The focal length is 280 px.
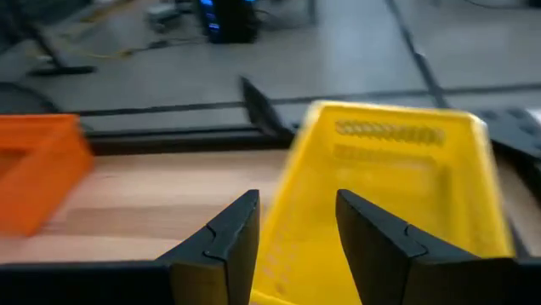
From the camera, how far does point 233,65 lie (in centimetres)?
231.2

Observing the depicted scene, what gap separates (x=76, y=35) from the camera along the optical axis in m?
3.582

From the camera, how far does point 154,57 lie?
8.926 ft

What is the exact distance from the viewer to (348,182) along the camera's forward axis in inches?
8.95

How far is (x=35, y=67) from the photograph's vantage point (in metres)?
3.054

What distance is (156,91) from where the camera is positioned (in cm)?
220.7

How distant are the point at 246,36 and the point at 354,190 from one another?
8.568ft

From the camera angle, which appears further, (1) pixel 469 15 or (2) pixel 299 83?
(1) pixel 469 15

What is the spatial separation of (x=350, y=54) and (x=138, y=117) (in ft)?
5.385

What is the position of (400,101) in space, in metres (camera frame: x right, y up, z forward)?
(0.770, 0.300, 1.616)

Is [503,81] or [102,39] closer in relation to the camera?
[503,81]

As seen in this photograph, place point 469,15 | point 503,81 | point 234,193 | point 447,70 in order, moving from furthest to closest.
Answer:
point 469,15 > point 447,70 > point 503,81 > point 234,193

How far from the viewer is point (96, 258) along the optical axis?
21.9 cm

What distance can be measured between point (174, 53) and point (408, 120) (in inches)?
113.57

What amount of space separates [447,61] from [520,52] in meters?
0.464

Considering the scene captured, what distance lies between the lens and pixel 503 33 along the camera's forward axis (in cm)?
196.9

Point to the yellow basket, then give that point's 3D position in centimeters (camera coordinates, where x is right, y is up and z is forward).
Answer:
[385,195], at (9.0, -3.4, 21.3)

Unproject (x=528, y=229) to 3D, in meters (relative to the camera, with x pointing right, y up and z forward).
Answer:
(0.171, -0.051, 0.177)
